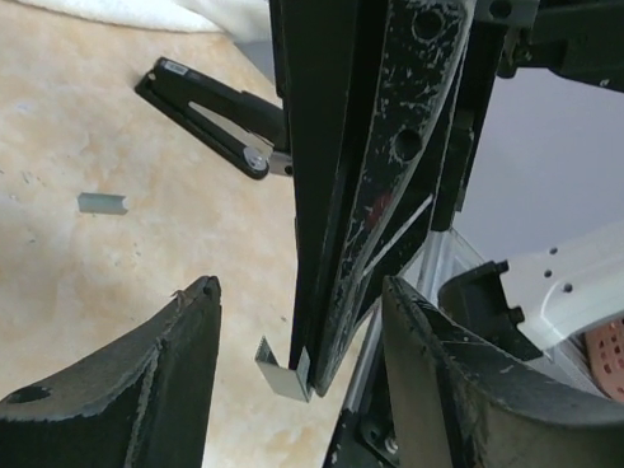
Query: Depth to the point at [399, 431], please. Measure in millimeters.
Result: The point at [399, 431] sits 122 millimeters from the camera.
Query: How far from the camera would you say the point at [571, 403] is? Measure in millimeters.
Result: The camera is separated from the point at [571, 403] by 68 millimeters.
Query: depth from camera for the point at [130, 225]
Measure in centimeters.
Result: The range from the camera to the point at [130, 225] is 42.3 centimeters.
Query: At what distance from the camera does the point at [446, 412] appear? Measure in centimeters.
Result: The distance between the lens and the point at [446, 412] is 8.3 centimeters.
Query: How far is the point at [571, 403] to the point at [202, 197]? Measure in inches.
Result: Measured point to point, the point at [571, 403] and the point at [202, 197] are 17.6 inches apart.
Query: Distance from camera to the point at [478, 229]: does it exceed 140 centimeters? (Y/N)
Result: N
